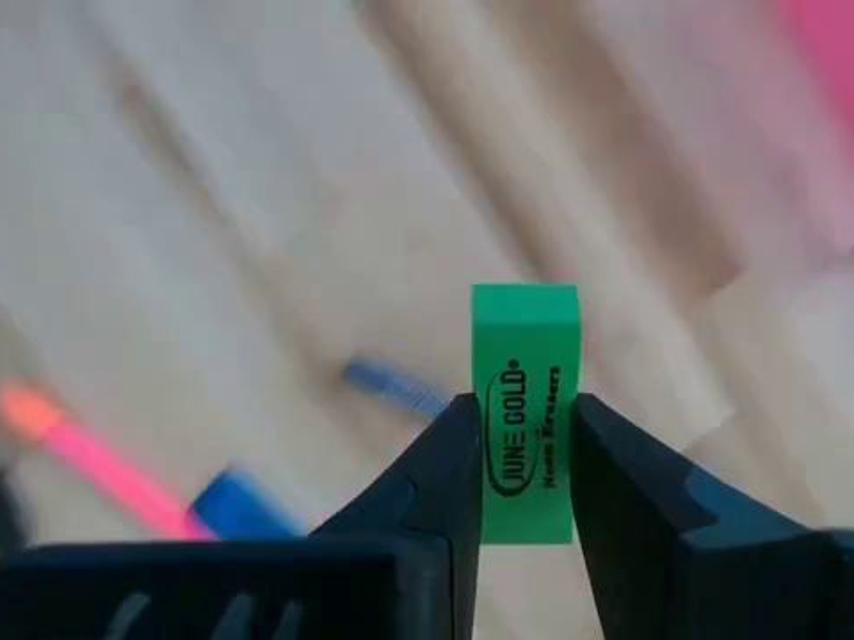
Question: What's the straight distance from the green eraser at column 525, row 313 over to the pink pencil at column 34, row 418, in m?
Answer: 0.216 meters

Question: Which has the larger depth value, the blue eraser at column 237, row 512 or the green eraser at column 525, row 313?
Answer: the blue eraser

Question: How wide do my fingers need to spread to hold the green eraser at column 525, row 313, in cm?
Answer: 1.5 centimeters

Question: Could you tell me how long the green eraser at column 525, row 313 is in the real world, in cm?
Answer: 4.6 centimeters

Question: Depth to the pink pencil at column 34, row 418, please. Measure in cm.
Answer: 21.6 centimeters

